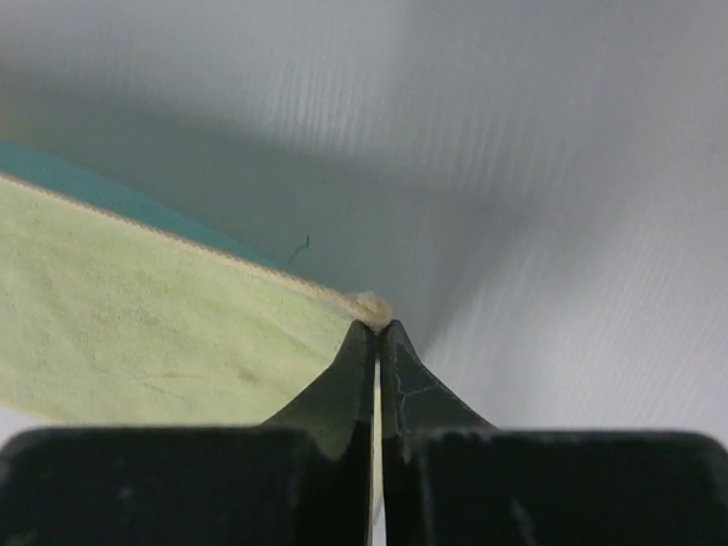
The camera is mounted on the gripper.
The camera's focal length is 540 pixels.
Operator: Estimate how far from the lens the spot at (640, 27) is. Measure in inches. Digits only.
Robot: 7.4
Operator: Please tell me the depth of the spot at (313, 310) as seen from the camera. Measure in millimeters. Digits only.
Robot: 250
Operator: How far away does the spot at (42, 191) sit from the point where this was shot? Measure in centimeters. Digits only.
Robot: 27.3
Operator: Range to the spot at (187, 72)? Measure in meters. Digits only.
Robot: 0.242
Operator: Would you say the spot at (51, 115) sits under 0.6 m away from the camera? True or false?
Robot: true
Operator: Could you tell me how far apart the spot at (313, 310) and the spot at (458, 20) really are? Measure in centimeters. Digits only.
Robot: 13.7
